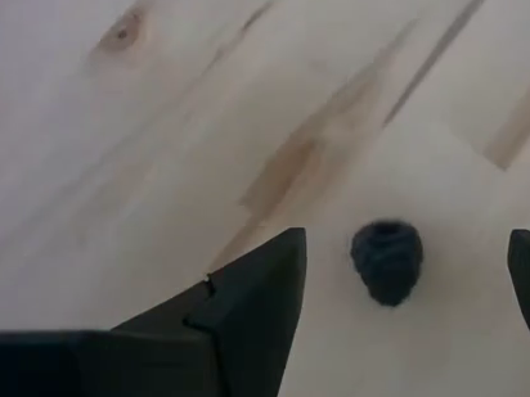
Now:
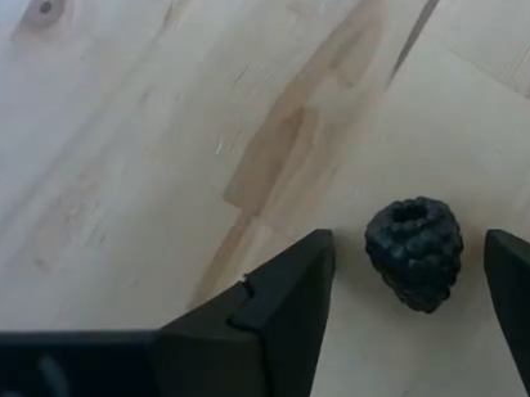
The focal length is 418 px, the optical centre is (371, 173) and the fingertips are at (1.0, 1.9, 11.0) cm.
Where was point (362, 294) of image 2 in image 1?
[341, 287]
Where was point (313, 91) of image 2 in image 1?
[325, 127]
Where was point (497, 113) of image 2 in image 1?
[459, 164]
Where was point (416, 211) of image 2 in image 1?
[392, 227]
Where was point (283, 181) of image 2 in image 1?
[291, 195]
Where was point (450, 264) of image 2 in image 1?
[414, 270]
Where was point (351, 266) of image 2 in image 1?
[335, 265]
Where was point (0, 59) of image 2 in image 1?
[74, 72]
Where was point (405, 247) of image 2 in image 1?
[383, 254]
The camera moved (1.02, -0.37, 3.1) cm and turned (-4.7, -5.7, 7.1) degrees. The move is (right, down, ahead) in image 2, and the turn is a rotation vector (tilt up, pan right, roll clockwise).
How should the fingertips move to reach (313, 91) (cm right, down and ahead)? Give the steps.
In image 1: (325, 127)
Lens distortion: small
Corrected for the turn = (325, 127) rotated by (4.7, 5.7, -7.1) degrees = (359, 96)
Shift in x = 359 − 313 = 46 px
Pixels from centre = 359 − 371 = -12 px
Depth = (focal length × move right − pixels from centre × move ahead) / shift = (418 × 1.02 − (-12) × 3.1) / 46 = (426.36 − (-37.2)) / 46 = 463.56 / 46 = 10.1 cm
Right of the camera = (x − centre x) × depth / focal length = (313 − 371) × 10.1 / 418 = -1.4 cm
Down from the camera = (y − centre y) × depth / focal length = (91 − 173) × 10.1 / 418 = -2.0 cm
From the fingertips = (right, down, depth) − fingertips = (-1.4, -2.0, 10.1) − (1.0, 1.9, 11.0) = (-2.4, -3.9, -0.9) cm
Between the fingers? no
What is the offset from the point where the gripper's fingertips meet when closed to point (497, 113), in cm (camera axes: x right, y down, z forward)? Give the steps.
In image 1: (459, 164)
Lens distortion: small
Corrected for the turn = (459, 164) rotated by (4.7, 5.7, -7.1) degrees = (500, 115)
Shift in x = 500 − 497 = 3 px, too small to triangulate
Estimated depth ≈ 11.2 cm
Right of the camera = (x − centre x) × depth / focal length = (497 − 371) × 11.2 / 418 = 3.4 cm
Down from the camera = (y − centre y) × depth / focal length = (113 − 173) × 11.2 / 418 = -1.6 cm
From the fingertips = (right, down, depth) − fingertips = (3.4, -1.6, 11.2) − (1.0, 1.9, 11.0) = (2.4, -3.5, 0.2) cm
Between the fingers? no
